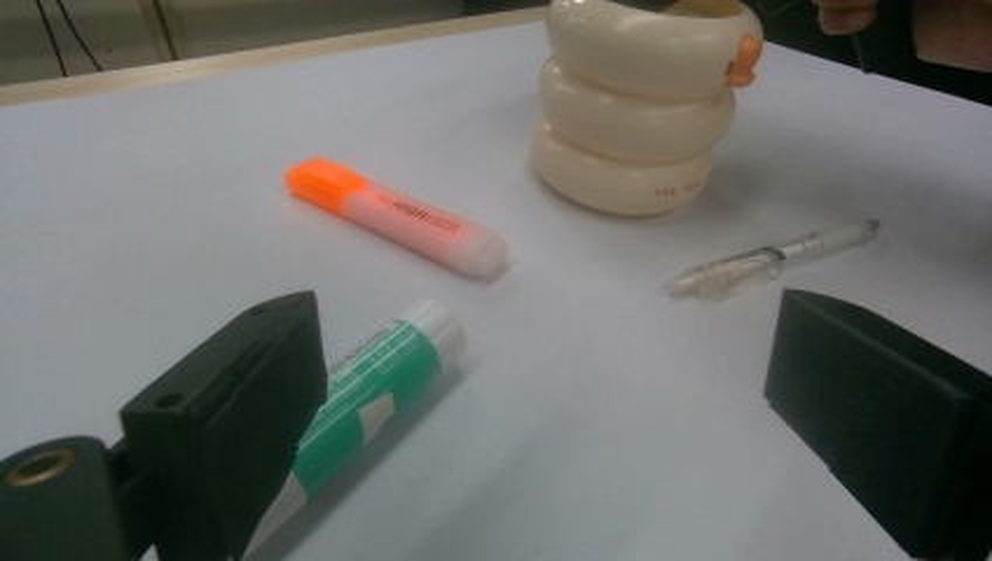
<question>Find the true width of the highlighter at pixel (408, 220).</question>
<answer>about 23 millimeters</answer>
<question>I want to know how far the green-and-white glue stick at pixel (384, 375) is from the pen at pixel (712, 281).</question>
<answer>about 156 millimeters</answer>
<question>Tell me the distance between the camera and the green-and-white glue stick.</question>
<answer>about 157 millimeters</answer>
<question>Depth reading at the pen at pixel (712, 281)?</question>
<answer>about 233 millimeters</answer>
